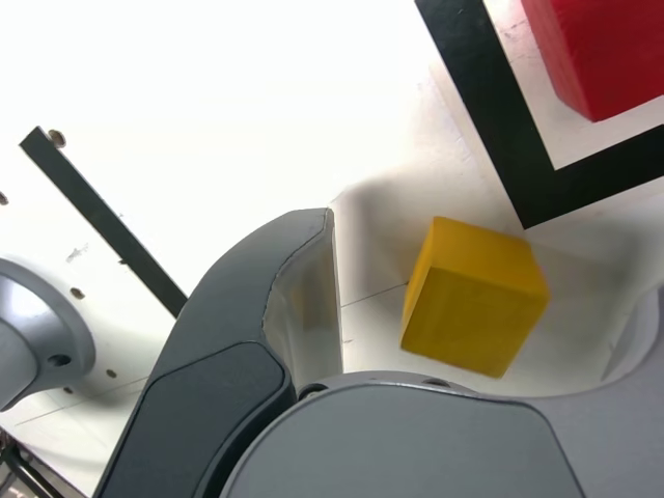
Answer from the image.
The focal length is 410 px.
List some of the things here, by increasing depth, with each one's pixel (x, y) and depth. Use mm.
1. red cube: [604, 59]; 96 mm
2. yellow cube: [475, 295]; 131 mm

